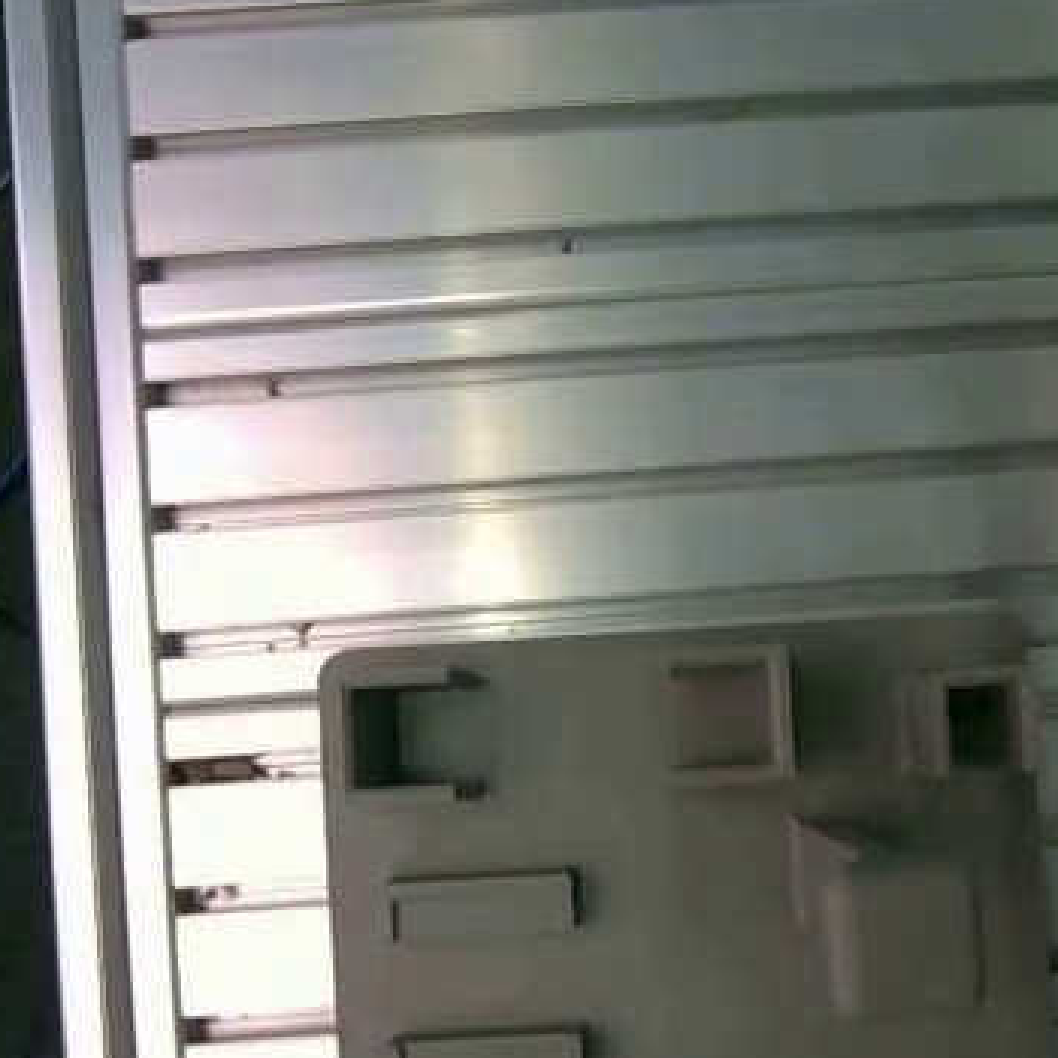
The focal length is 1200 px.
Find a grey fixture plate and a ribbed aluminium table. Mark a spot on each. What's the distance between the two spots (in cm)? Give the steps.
Grey fixture plate: pixel (648, 787), depth ≈ 36.5 cm
Ribbed aluminium table: pixel (648, 337), depth ≈ 37.8 cm
Offset across the image ≈ 14.1 cm
Depth offset = 37.8 - 36.5 = 1.3 cm
Straight-line distance = √(offset across the image² + depth offset²) = √(14.1² + 1.3²) = 14.2 cm
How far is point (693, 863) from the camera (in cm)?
36.4
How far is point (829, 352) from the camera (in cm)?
38.1
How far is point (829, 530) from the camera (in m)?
0.377
